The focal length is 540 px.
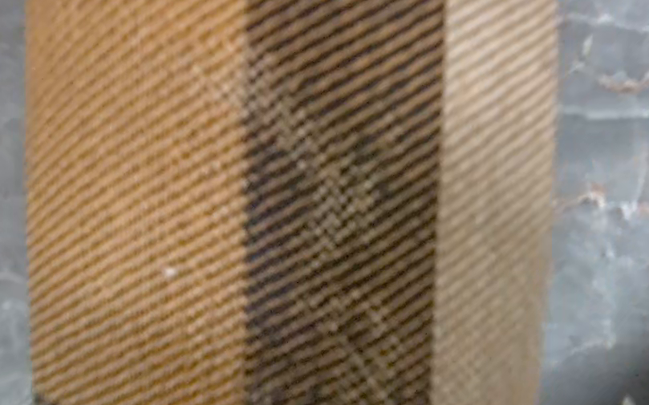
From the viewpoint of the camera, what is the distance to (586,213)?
0.097 m

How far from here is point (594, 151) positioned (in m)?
0.096

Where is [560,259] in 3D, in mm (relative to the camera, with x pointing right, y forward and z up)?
(41, 98, -10)

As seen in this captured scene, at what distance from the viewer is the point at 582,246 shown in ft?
0.320

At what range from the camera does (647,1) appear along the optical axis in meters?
0.095

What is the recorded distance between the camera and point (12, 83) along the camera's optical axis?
0.274ft

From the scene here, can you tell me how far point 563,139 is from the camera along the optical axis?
0.312ft

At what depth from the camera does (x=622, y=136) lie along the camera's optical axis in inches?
3.79

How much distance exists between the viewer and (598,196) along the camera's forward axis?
0.318 feet

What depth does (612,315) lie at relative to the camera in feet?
0.327
